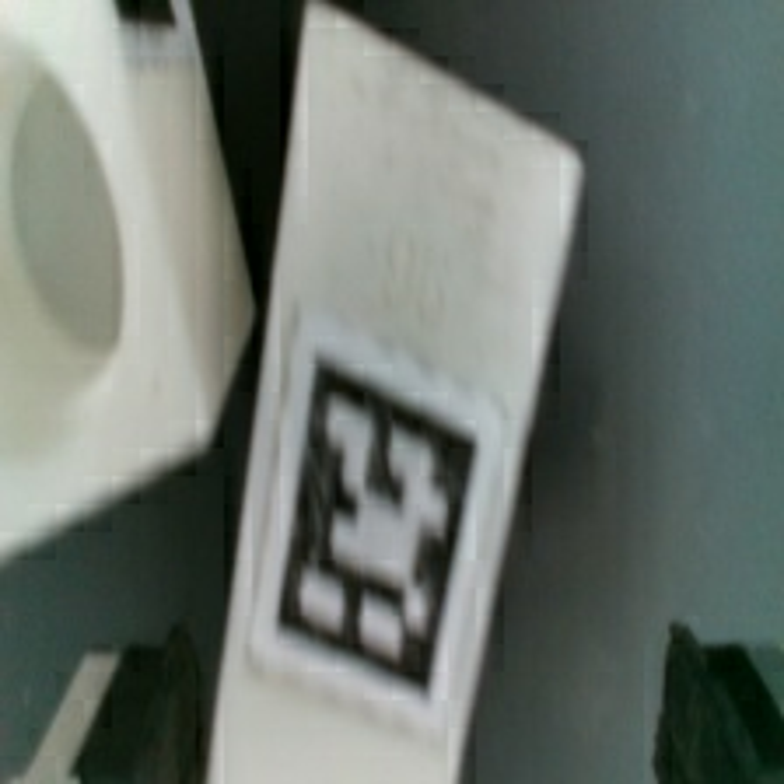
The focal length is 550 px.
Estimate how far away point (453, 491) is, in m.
0.07
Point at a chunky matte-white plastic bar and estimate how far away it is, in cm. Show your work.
Position in the image: (425, 229)
Edges: (261, 392), (531, 427)
Size in the image = √((531 − 261)² + (427 − 392)²) = 272 px
Physical size ≈ 3.2 cm
Depth = focal length × physical size / size in the image = 550 × 3.2 / 272 = 6.5 cm
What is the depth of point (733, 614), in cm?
10.7
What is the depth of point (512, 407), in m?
0.07
